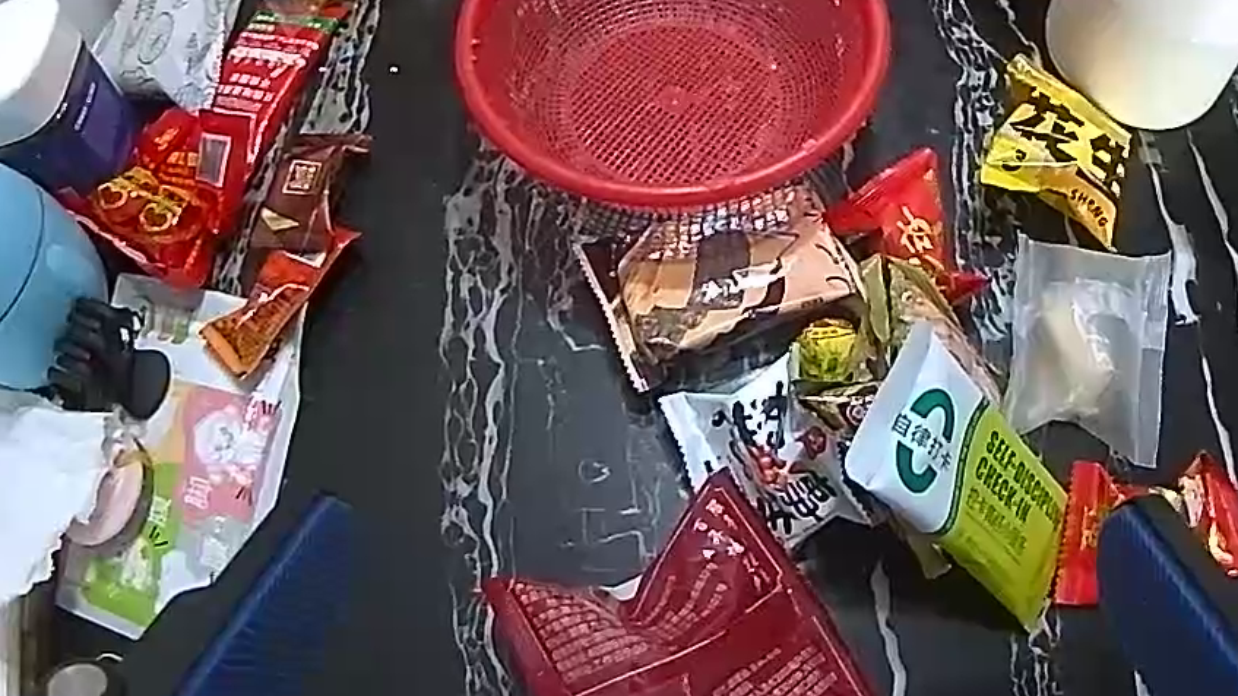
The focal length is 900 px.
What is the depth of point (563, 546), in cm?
31.1
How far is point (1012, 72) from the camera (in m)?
0.382
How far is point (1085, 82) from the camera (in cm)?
39.3
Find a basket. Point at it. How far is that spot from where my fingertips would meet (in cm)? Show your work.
Where the fingertips would meet: at (715, 471), depth ≈ 13.1 cm
Basket: at (668, 41), depth ≈ 43.0 cm
Forward = object depth - fingertip depth = 43.0 - 13.1 = 29.9 cm
Right of the fingertips ≈ -2.3 cm
Down from the fingertips ≈ -13.0 cm
Total distance = √(forward² + right² + down²) = √(29.9² + (-2.3)² + (-13.0)²) = 32.7 cm
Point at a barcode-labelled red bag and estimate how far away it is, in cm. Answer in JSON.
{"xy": [693, 676], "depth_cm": 24.2}
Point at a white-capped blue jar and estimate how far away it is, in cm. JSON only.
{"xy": [28, 95], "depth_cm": 30.0}
